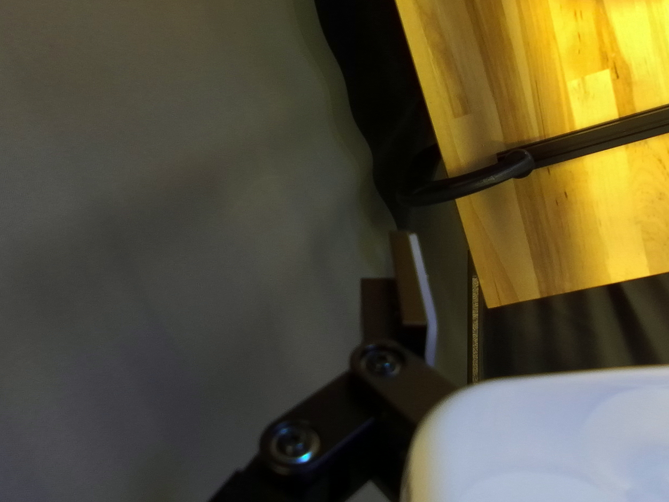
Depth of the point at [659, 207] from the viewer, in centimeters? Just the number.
51.3
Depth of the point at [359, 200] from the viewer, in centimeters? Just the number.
55.8
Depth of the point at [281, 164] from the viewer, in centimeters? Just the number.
46.1
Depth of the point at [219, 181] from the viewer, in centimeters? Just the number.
39.1
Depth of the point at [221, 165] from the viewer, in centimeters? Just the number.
39.7
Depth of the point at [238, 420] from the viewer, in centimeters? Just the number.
35.2
